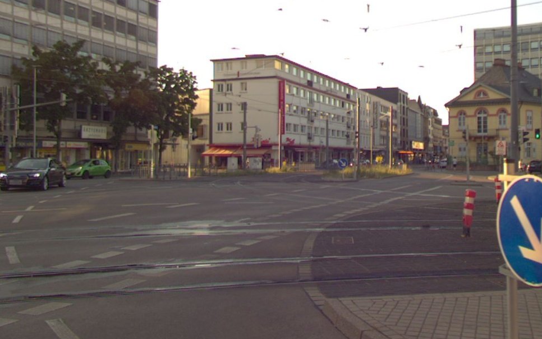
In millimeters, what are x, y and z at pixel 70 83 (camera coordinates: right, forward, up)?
(-15926, 45686, 6747)

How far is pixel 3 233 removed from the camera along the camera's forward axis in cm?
1087

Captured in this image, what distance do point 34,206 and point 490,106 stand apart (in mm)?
66779

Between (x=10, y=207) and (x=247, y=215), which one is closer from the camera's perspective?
(x=247, y=215)

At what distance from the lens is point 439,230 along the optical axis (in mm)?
10505

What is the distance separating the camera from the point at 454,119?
7621 centimetres

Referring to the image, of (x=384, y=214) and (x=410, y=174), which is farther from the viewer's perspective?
(x=410, y=174)

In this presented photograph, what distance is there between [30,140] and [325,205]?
38.3 m

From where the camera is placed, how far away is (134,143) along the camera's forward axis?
208 feet

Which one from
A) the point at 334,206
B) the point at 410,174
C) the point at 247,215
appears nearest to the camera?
the point at 247,215

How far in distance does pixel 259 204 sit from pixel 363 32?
601 cm

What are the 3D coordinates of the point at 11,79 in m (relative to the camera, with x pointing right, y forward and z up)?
(-21.93, 48.72, 7.46)

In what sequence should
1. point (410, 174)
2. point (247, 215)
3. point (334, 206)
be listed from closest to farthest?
point (247, 215) → point (334, 206) → point (410, 174)

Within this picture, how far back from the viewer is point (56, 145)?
51302mm

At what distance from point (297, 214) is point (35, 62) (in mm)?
43912

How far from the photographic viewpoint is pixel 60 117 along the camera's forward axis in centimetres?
4775

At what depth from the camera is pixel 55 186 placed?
27.2m

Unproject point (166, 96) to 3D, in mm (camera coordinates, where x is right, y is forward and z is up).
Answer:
(-10425, 57257, 7213)

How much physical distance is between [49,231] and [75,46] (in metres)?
40.1

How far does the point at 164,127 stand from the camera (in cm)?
5973

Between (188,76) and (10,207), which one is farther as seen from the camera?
(188,76)

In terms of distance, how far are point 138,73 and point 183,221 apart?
54.0 meters

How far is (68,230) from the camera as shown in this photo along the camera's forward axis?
11.1 m
